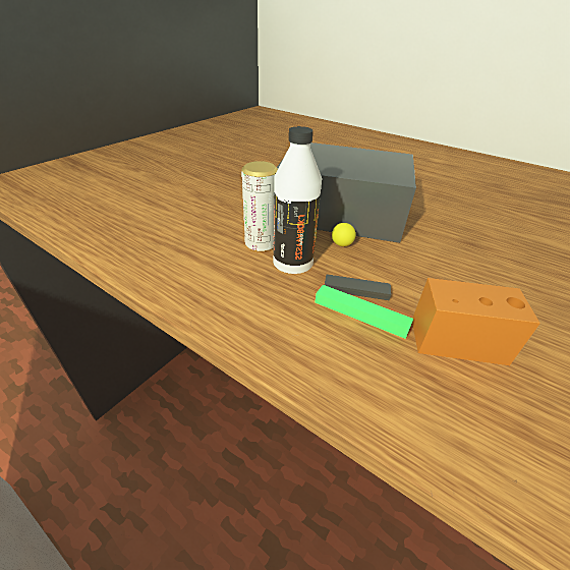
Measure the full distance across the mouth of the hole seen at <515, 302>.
around 1.9 centimetres

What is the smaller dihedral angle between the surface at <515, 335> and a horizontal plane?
around 90 degrees

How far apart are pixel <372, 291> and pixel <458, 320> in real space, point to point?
around 13.1 centimetres

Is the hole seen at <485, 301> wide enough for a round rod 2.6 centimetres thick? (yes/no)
no

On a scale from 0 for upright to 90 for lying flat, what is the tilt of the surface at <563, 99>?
around 0 degrees

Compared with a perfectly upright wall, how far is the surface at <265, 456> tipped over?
around 90 degrees

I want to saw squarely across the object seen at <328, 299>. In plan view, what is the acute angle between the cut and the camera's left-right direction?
around 62 degrees

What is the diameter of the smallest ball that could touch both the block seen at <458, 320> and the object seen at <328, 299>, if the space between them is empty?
around 0.4 centimetres

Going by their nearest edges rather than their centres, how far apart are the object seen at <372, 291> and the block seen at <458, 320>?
around 4.3 centimetres

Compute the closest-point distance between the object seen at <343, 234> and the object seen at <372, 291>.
around 8.6 centimetres

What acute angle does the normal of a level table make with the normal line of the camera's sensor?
around 51 degrees

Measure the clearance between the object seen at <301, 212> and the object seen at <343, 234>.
around 4.9 centimetres

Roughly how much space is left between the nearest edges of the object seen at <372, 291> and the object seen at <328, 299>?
around 0.8 centimetres

